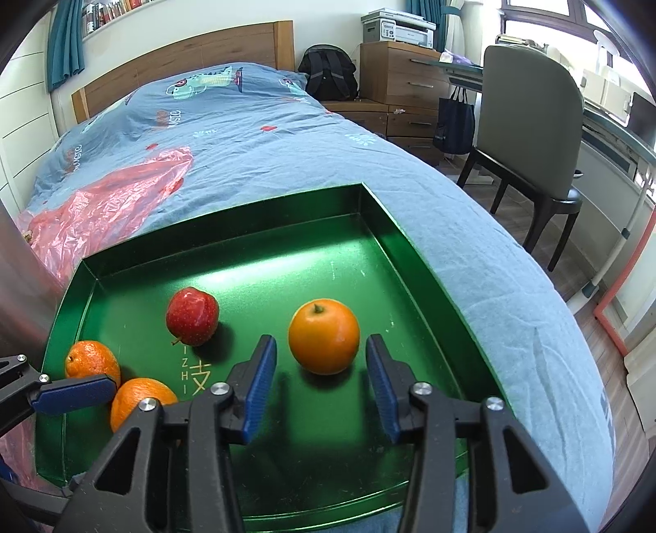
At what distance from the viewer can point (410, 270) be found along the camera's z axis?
16.1 cm

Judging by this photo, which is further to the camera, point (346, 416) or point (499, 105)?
point (499, 105)

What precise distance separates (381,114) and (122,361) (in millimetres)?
1568

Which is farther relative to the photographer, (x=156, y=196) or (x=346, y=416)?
(x=156, y=196)

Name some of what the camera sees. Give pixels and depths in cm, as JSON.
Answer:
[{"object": "soft bed", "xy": [246, 135], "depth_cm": 47.4}, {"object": "green tray", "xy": [263, 230], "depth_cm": 22.0}]

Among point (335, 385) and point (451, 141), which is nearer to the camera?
point (335, 385)

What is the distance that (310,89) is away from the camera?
1.167m

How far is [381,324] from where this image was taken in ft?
0.502

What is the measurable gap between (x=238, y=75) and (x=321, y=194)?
3.717ft

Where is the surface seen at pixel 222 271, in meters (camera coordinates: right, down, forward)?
(-0.078, -0.003, 0.191)

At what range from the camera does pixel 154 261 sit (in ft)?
0.670

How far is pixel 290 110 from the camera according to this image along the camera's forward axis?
66.9 centimetres

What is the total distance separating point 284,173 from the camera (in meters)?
0.304

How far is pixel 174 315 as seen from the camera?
5.12 inches

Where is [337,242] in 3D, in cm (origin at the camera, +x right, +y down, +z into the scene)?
(1.4, -2.7, 20.6)

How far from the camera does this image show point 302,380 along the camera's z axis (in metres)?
0.132

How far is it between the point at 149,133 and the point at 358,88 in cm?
134.2

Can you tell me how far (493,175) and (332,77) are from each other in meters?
1.289
